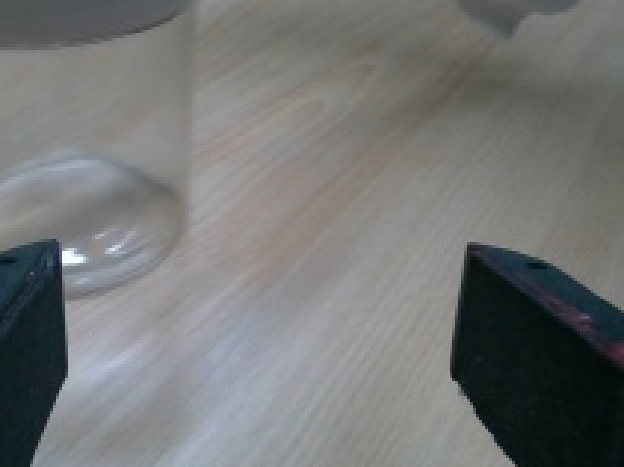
true distance the surface at (436, 441) to the surface at (72, 397): 8.9cm
farther from camera (the surface at (480, 249) vs the surface at (276, 291)): the surface at (276, 291)
farther of the surface at (495, 42) and the surface at (72, 397): the surface at (495, 42)
the surface at (587, 190) observed depth: 25.8cm
the surface at (104, 169) depth: 15.8cm
estimated depth of the surface at (436, 441): 16.0cm
straight-line distance the surface at (104, 169) to the surface at (587, 190): 18.2cm
